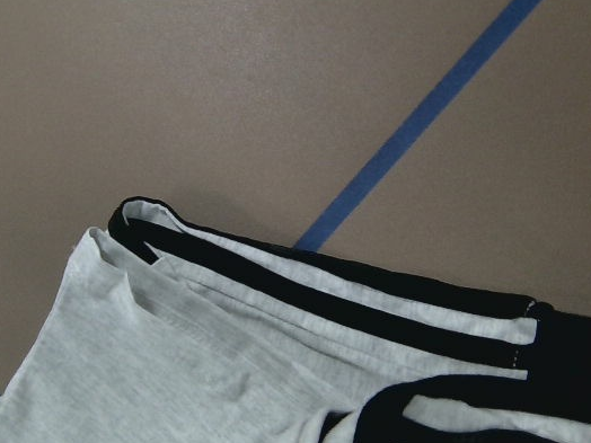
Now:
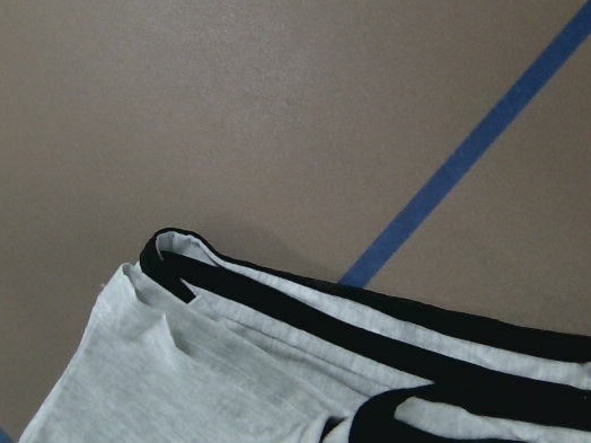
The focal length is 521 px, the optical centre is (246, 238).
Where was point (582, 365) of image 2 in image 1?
[514, 321]
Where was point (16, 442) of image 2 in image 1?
[2, 394]
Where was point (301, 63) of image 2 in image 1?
[262, 41]
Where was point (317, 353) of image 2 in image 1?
[271, 311]
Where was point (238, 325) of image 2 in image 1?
[200, 286]
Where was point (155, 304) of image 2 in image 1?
[120, 265]
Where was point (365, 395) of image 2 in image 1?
[316, 351]
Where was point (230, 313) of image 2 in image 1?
[193, 275]
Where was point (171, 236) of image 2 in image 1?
[140, 204]
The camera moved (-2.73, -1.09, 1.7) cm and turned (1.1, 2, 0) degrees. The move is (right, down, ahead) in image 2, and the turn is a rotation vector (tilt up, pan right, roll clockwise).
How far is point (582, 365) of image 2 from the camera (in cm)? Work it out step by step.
Match in image 1: (514, 321)
Lens distortion: small
Corrected for the turn = (514, 321) rotated by (-1.1, -2, 0) degrees = (492, 330)
Shift in x = 492 - 582 = -90 px
Pixels from centre = 492 - 246 = 246 px
Depth = (focal length * move right - pixels from centre * move ahead) / shift = (521 * (-2.73) - 246 * 1.7) / (-90) = (-1422.33 - 418.2) / (-90) = -1840.53 / (-90) = 20.5 cm
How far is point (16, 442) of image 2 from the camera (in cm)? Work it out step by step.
Match in image 1: (2, 394)
Lens distortion: small
Corrected for the turn = (2, 394) rotated by (-1.1, -2, 0) degrees = (-22, 408)
Shift in x = -22 - 16 = -38 px
Pixels from centre = -22 - 246 = -268 px
Depth = (focal length * move right - pixels from centre * move ahead) / shift = (521 * (-2.73) - (-268) * 1.7) / (-38) = (-1422.33 - (-455.6)) / (-38) = -966.73 / (-38) = 25.4 cm
